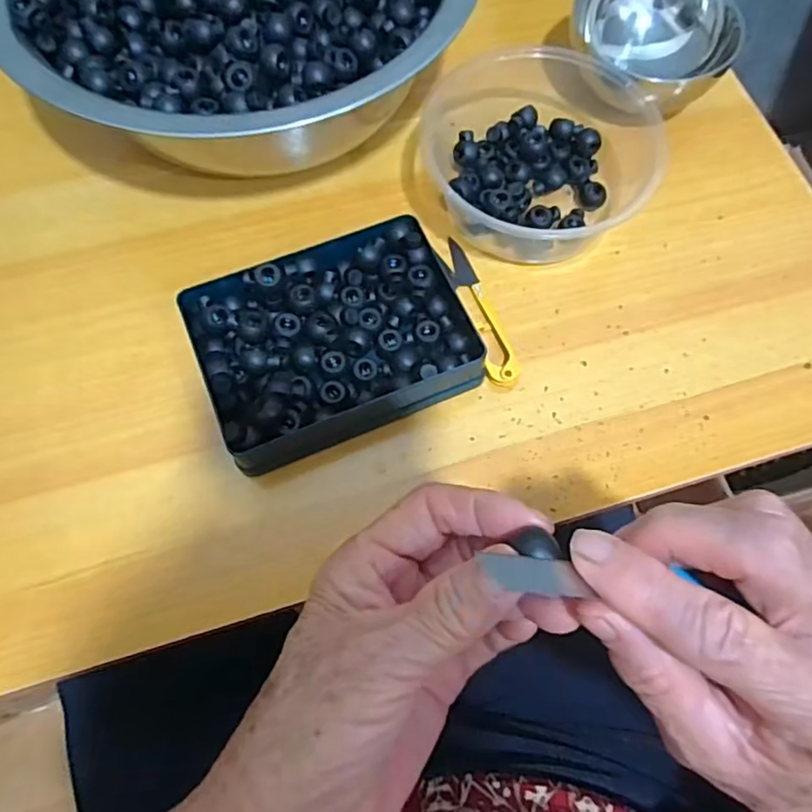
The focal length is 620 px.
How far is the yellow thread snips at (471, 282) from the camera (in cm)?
37.7
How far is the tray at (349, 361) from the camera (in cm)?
35.3
